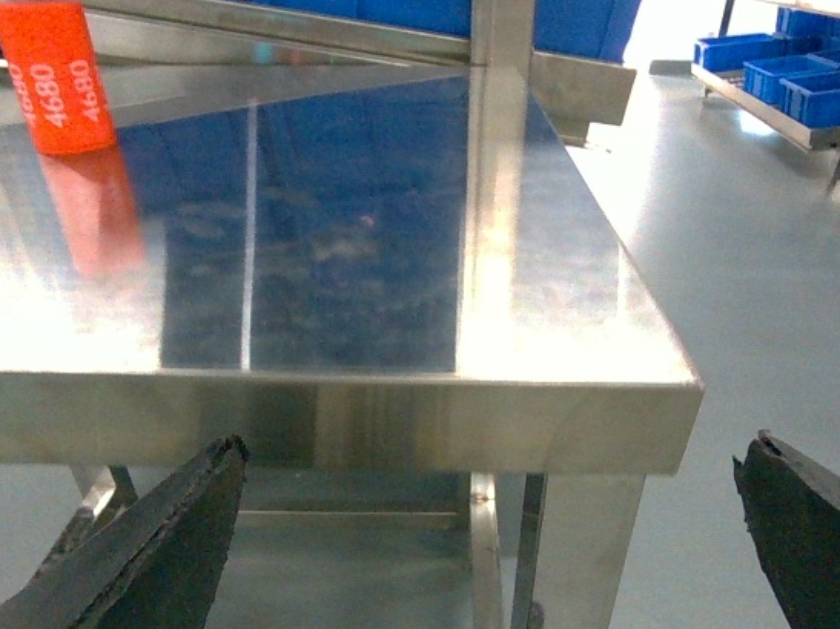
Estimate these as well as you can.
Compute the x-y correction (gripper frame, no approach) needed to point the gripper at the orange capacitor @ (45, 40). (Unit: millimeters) 232 millimeters left; 31 millimeters up
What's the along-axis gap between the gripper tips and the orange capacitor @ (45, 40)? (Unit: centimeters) about 29.8 centimeters
